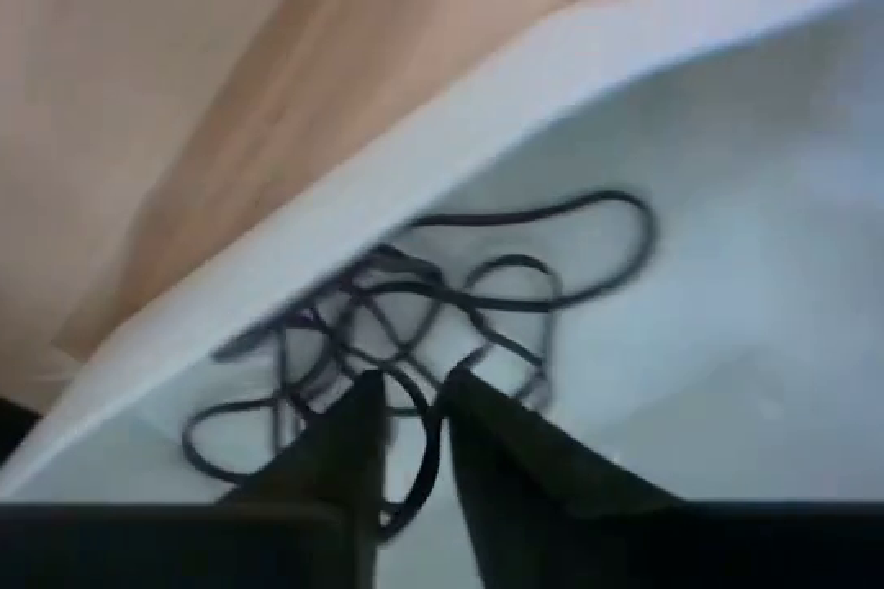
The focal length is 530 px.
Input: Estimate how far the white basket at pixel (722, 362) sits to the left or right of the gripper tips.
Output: 10.4cm right
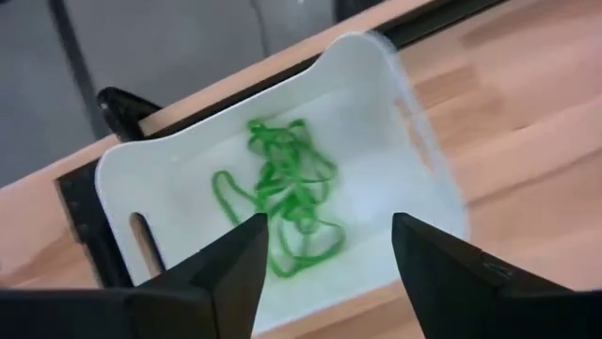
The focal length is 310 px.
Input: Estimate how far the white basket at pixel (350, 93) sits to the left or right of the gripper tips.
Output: 2.8cm right
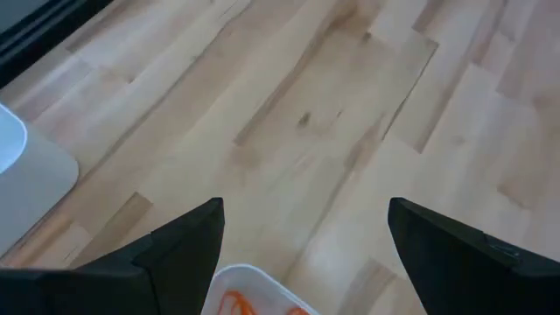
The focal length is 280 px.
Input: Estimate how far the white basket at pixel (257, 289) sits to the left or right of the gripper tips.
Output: 3.3cm left
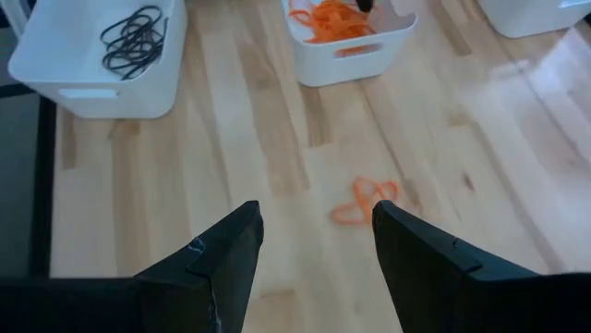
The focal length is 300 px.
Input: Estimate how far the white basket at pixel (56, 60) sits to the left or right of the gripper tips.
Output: 28.0cm left
